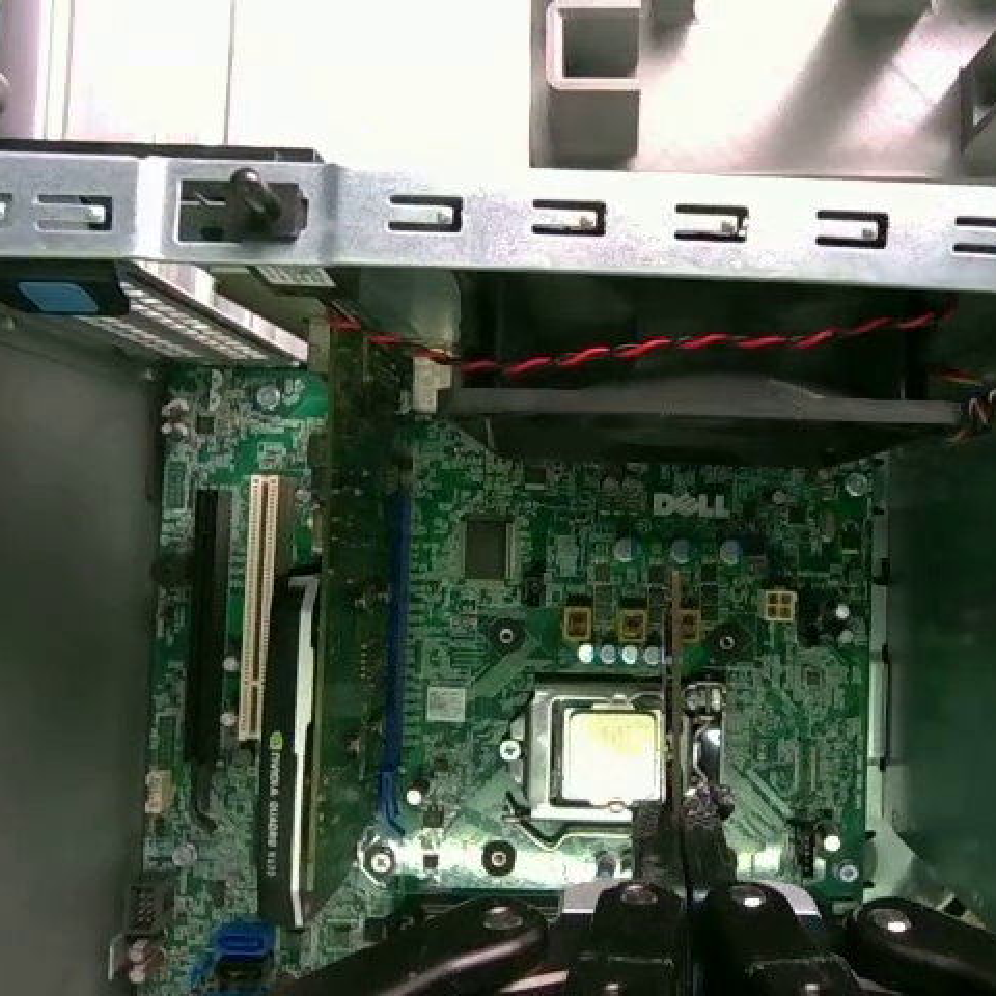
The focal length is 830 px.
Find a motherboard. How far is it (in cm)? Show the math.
Pixel: (426, 633)
Opposite edges: (153, 664), (865, 677)
Apparent size = sqrt((865 - 153)^2 + (677 - 664)^2) = 712 px
Real size ≈ 24.2 cm
Depth = focal length * real size / apparent size = 830 * 24.2 / 712 = 28.2 cm
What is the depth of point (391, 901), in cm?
27.5
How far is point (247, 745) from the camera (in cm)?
27.5
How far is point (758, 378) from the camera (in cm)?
14.0
